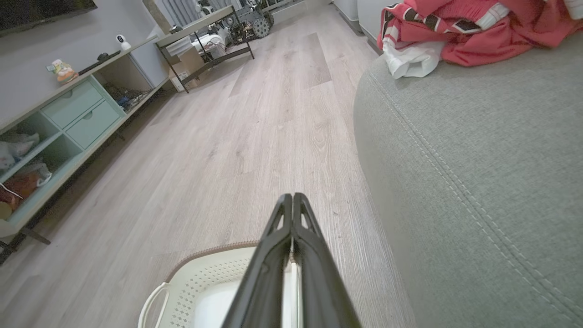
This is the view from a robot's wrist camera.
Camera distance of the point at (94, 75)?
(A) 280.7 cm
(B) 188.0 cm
(B) 188.0 cm
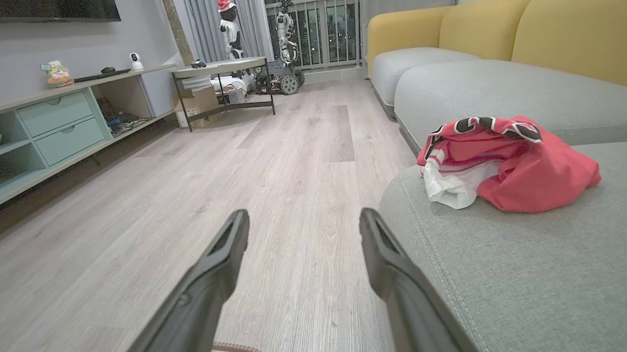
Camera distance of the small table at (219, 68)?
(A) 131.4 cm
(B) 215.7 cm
(B) 215.7 cm
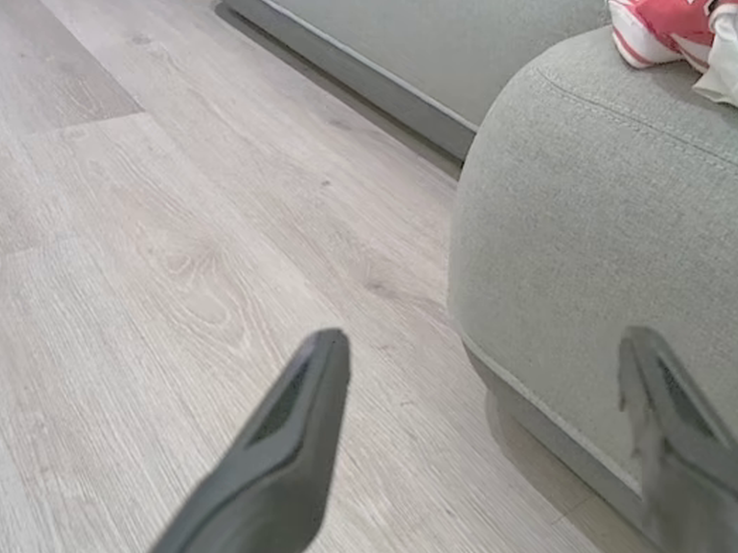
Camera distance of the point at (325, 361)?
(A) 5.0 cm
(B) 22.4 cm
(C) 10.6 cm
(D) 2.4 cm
(C) 10.6 cm
